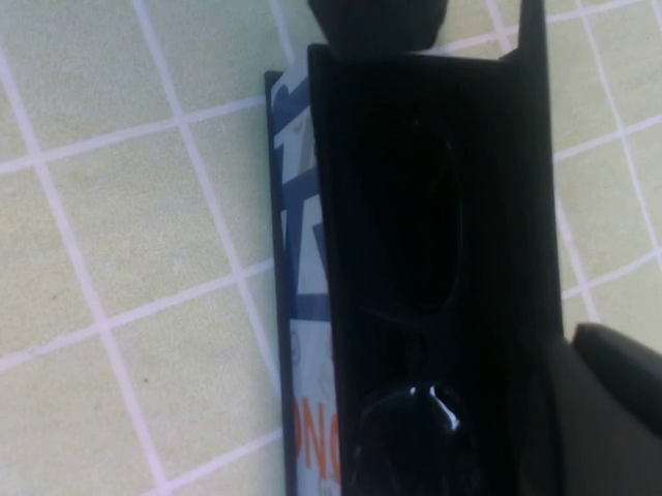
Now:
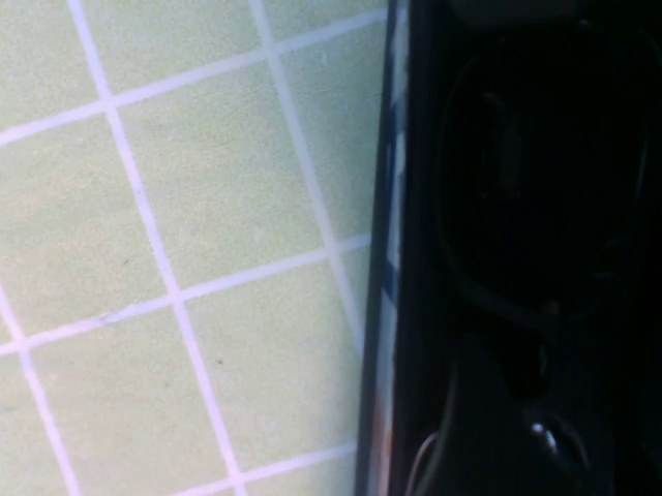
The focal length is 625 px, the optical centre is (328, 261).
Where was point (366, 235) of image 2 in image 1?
[264, 262]
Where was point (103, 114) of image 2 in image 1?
[33, 167]
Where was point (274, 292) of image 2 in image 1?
[192, 315]
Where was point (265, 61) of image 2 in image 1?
[176, 128]
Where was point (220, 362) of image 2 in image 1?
[146, 380]
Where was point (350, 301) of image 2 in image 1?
[255, 317]
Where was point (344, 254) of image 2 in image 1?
[249, 278]
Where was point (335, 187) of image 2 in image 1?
[238, 226]
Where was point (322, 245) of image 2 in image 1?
[230, 272]
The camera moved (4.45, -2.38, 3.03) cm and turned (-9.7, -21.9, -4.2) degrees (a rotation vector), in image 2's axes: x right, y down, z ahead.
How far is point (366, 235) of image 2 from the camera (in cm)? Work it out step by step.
Same point in image 1: (264, 262)
Lens distortion: small
With the camera's turn undone = (264, 262) rotated by (9.7, 21.9, 4.2) degrees = (513, 156)
Parallax in x = 513 - 366 = 147 px
Pixels from centre = 513 - 328 = 185 px
Depth = (focal length * move right - pixels from centre * move ahead) / parallax = (625 * 4.45 - 185 * 3.03) / 147 = (2781.25 - 560.55) / 147 = 2220.7 / 147 = 15.1 cm
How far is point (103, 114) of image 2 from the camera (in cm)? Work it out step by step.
Same point in image 1: (33, 167)
Lens distortion: small
With the camera's turn undone = (33, 167) rotated by (9.7, 21.9, 4.2) degrees = (296, 56)
Parallax in x = 296 - 103 = 193 px
Pixels from centre = 296 - 328 = -32 px
Depth = (focal length * move right - pixels from centre * move ahead) / parallax = (625 * 4.45 - (-32) * 3.03) / 193 = (2781.25 - (-96.96)) / 193 = 2878.21 / 193 = 14.9 cm
